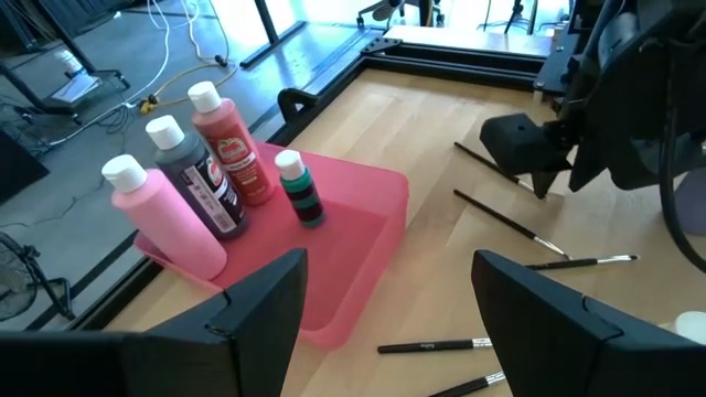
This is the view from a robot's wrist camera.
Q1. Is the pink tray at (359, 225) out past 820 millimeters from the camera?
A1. no

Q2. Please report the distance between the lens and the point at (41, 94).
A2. That's 279.3 centimeters.

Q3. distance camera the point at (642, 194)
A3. I'd say 38.1 centimeters.

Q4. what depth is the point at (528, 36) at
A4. It's about 61.5 centimeters away.

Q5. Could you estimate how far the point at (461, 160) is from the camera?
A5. 46.7 centimeters from the camera.

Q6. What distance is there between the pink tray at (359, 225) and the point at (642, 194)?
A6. Straight line: 31.1 centimeters.

